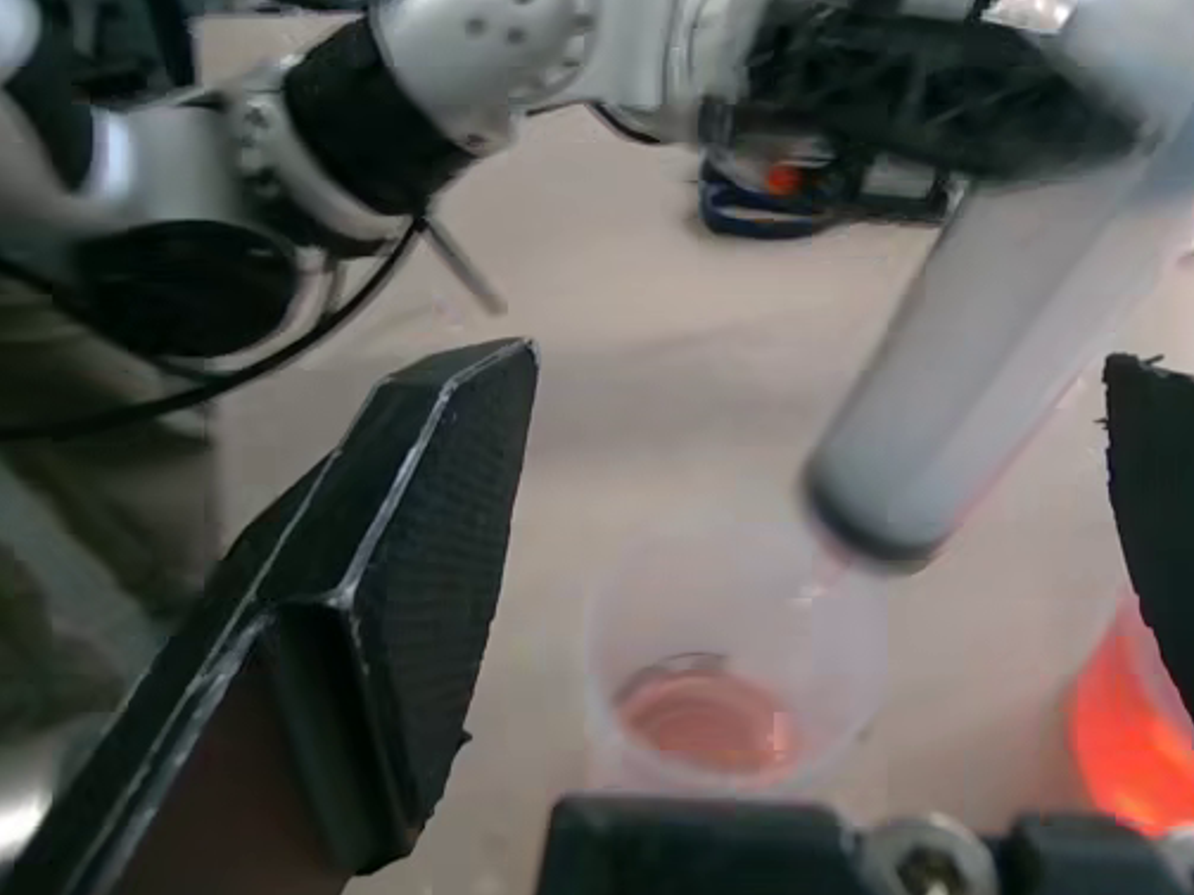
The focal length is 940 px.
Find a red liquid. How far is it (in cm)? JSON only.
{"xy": [691, 711], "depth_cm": 27.5}
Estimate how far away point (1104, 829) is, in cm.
5.0
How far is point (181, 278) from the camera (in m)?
0.28
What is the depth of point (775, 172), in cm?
23.3
